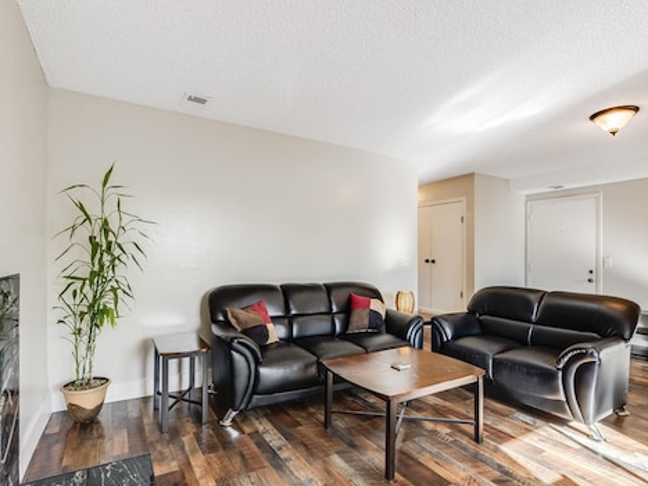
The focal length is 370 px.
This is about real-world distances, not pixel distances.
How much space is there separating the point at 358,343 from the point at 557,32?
2569 mm

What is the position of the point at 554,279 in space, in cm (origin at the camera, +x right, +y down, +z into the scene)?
(368, 59, 580)

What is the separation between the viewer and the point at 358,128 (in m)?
3.78

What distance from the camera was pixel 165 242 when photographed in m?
3.27

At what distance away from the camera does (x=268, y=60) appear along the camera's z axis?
245cm

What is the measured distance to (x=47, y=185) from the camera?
2836 mm

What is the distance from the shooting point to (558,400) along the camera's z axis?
2.60 meters

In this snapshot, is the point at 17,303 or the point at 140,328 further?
the point at 140,328

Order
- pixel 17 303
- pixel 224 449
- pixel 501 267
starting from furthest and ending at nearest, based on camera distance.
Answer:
pixel 501 267, pixel 224 449, pixel 17 303

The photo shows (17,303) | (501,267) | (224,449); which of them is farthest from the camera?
(501,267)

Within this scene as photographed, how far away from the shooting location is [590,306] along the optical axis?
122 inches

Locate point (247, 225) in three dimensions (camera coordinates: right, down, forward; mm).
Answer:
(-768, -172, 3701)

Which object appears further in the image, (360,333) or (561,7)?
(360,333)

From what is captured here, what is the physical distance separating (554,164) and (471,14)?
392 centimetres

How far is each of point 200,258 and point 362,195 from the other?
2127 mm

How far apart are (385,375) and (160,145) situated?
8.86ft

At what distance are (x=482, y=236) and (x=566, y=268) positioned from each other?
1391mm

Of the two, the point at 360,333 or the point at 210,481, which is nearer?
the point at 210,481

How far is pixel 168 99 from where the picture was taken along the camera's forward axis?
122 inches

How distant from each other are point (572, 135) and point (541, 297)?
1744mm

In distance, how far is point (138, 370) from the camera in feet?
10.2

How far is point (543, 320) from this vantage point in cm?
337

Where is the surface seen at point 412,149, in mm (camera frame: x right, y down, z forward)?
(1085, -1136, 4466)
